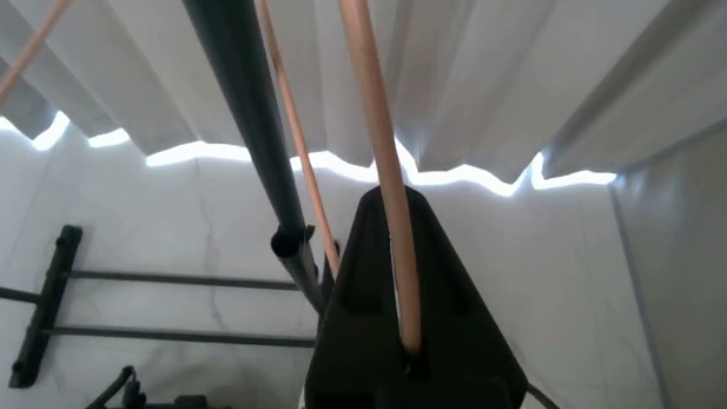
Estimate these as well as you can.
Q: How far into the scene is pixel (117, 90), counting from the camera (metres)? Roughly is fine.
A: 0.89 metres.
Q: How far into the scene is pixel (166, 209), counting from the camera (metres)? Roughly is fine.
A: 1.08 metres.
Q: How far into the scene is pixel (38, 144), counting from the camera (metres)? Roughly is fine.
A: 1.10 metres.
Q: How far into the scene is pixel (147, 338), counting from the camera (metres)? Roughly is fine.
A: 0.97 metres.
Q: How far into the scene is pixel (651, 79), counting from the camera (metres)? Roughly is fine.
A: 0.78 metres.
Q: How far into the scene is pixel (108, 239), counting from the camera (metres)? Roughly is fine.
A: 1.05 metres.
